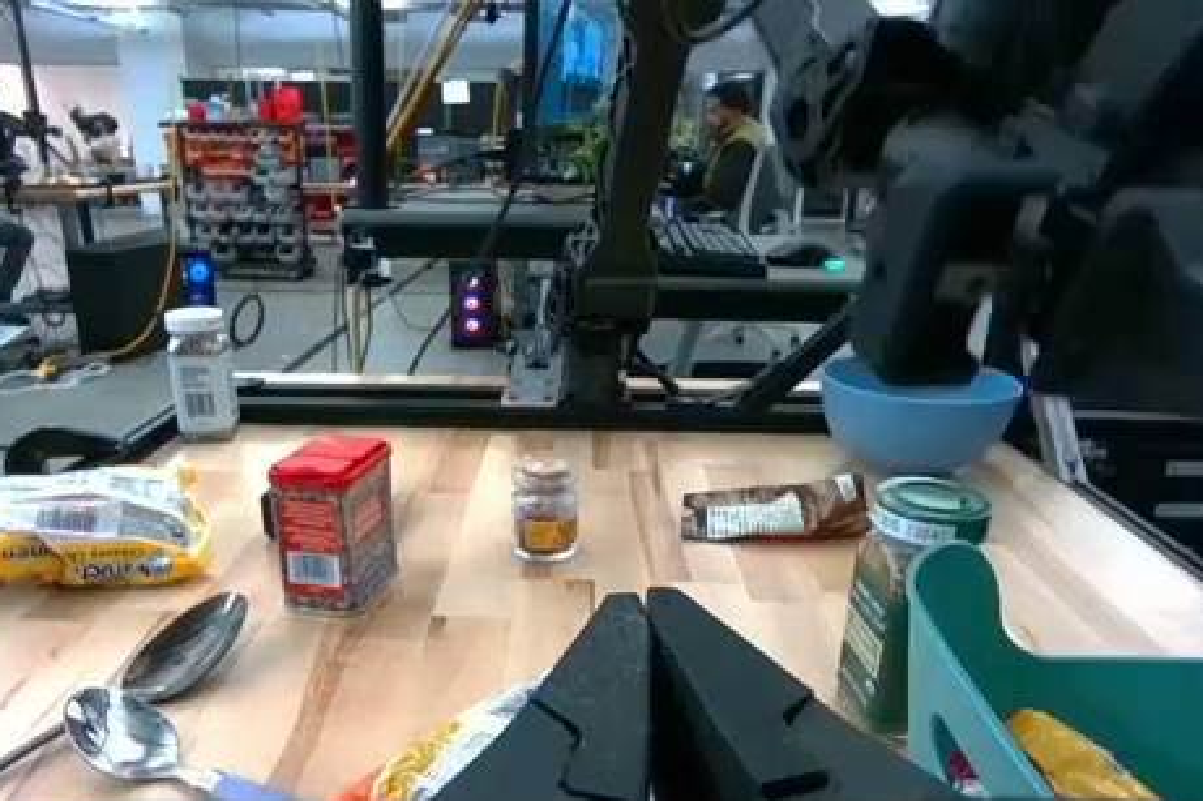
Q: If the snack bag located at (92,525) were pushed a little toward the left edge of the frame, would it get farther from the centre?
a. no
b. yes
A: b
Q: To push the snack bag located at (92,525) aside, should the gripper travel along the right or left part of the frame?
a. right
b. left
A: b
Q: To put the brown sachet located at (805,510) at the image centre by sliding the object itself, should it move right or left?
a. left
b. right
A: a
